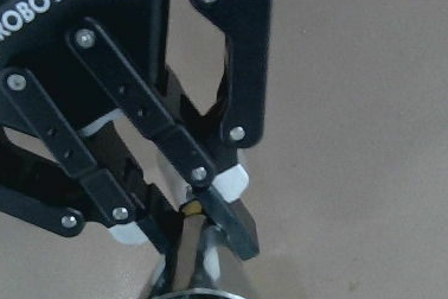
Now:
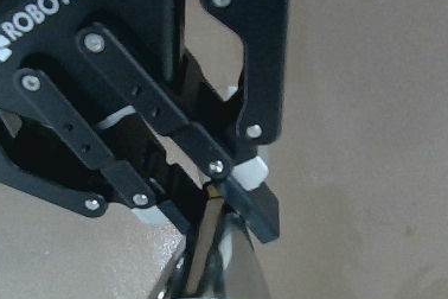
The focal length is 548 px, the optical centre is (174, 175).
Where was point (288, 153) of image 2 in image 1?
hidden
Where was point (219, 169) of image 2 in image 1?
moved
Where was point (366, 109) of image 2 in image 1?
[307, 169]
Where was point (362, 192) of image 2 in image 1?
[306, 250]
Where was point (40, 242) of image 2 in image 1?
out of view
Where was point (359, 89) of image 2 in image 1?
[299, 150]
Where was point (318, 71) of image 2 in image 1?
hidden
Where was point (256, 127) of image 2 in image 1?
moved
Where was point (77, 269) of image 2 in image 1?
out of view
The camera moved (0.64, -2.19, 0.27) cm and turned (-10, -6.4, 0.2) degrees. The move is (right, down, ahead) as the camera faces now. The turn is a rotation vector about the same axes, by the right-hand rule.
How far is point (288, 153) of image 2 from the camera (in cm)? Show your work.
In image 1: hidden, so can't triangulate
Estimated depth: about 31.4 cm
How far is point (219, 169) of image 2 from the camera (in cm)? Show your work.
In image 1: it moved, so can't triangulate
Estimated depth: about 15.9 cm
